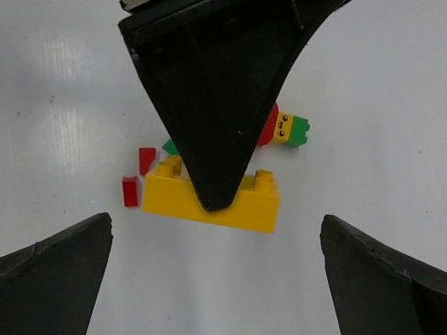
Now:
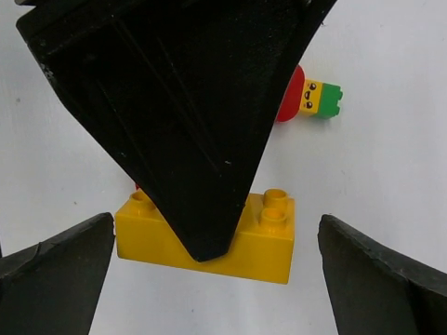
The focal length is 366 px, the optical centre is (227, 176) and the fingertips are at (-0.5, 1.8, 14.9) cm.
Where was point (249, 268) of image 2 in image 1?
[244, 220]
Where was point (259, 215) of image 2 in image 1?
[253, 183]
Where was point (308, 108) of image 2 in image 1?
[280, 136]
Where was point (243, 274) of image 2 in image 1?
[239, 225]
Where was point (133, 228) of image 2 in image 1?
[159, 186]
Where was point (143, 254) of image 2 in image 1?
[164, 208]
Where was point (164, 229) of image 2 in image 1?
[185, 187]
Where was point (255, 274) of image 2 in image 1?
[248, 225]
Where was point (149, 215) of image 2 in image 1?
[173, 176]
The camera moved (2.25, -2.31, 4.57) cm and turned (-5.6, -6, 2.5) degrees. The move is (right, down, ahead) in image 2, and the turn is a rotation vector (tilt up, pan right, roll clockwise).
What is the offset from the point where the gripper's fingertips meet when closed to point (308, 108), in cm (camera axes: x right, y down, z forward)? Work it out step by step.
In image 1: (280, 136)
Lens distortion: small
Corrected for the turn = (280, 136) rotated by (5.6, 6, -2.5) degrees = (318, 95)
Parallax in y = 95 - 108 = -13 px
Pixels from centre = 95 - 176 = -81 px
Depth = (focal length · move down - pixels from centre · move ahead) / parallax = (366 · (-2.31) - (-81) · 4.57) / (-13) = (-845.46 - (-370.17)) / (-13) = -475.29 / (-13) = 36.6 cm
Right of the camera = (x - centre x) · depth / focal length = (308 - 227) · 36.6 / 366 = 8.1 cm
Down from the camera = (y - centre y) · depth / focal length = (108 - 176) · 36.6 / 366 = -6.8 cm
Offset = (right, down, depth) - fingertips = (8.1, -6.8, 36.6) - (-0.5, 1.8, 14.9) = (8.6, -8.6, 21.7) cm
Between the fingers? no
